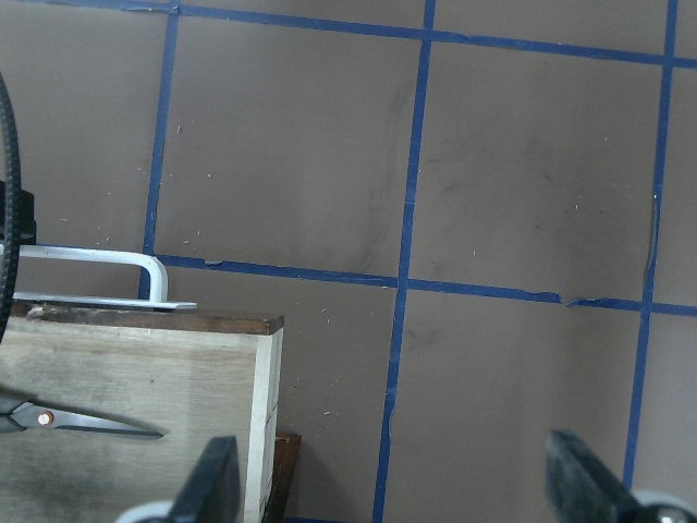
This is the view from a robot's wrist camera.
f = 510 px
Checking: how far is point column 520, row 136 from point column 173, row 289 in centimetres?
Around 36 cm

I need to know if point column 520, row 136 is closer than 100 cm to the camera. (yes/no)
Yes

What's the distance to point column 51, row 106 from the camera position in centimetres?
Around 48 cm

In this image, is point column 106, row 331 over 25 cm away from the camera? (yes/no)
Yes

